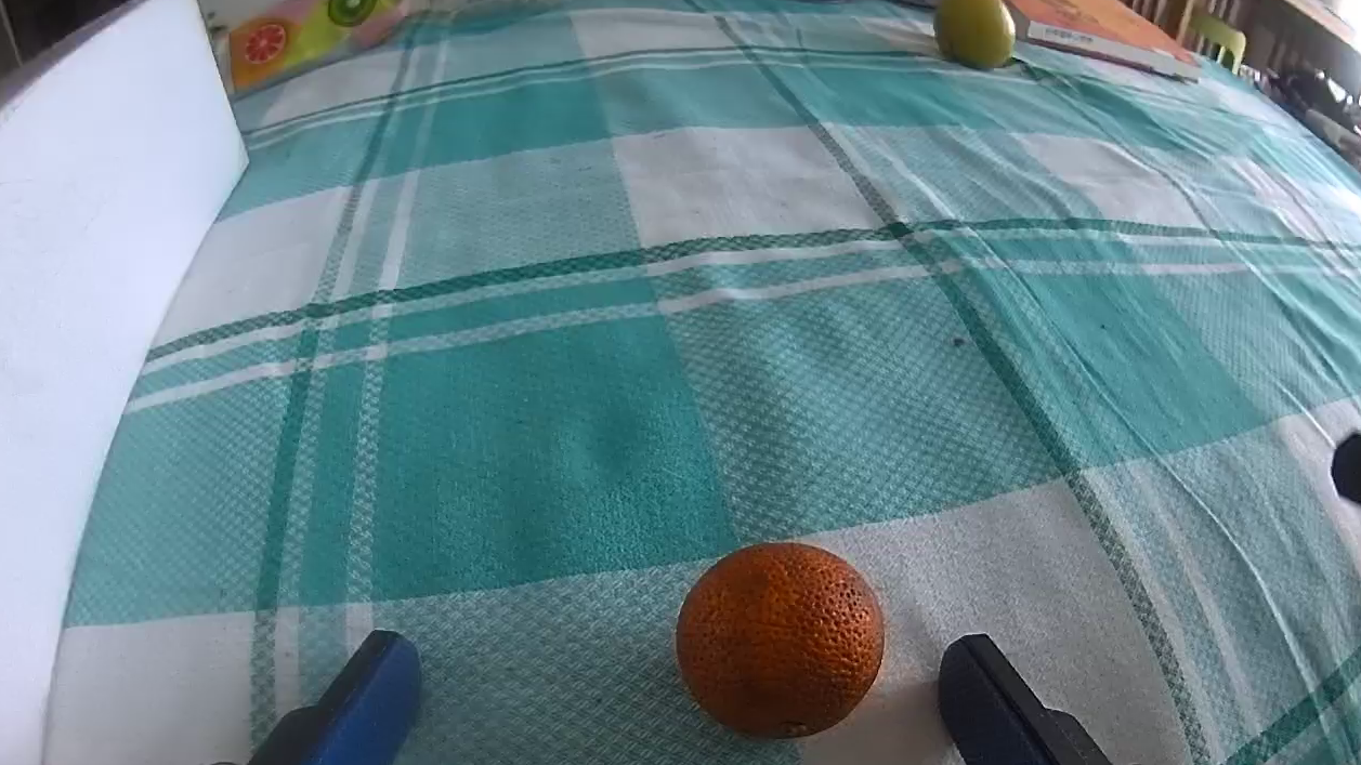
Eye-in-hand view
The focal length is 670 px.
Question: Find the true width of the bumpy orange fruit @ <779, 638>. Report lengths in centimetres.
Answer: Around 3.2 centimetres.

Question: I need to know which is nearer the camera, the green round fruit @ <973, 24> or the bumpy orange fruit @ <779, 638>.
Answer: The bumpy orange fruit.

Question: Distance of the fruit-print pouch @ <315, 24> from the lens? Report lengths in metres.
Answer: Around 0.304 metres.

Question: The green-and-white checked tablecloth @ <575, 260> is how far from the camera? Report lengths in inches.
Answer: Around 7.2 inches.

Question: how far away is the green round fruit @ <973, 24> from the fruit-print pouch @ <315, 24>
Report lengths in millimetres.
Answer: Around 387 millimetres.

